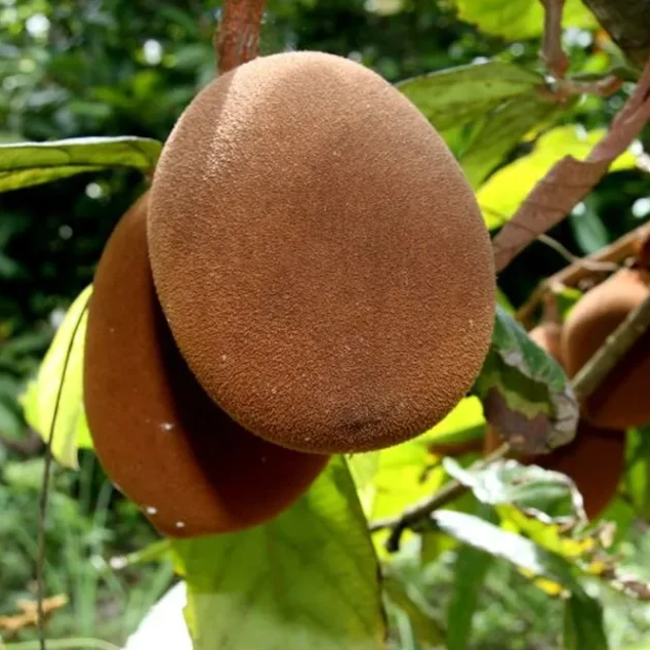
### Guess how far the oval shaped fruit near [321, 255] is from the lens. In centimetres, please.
32.7 cm

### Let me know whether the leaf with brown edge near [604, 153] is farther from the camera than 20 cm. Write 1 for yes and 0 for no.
1

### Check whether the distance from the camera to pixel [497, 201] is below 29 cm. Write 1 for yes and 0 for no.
0

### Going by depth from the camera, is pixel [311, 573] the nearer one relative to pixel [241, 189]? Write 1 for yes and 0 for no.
0

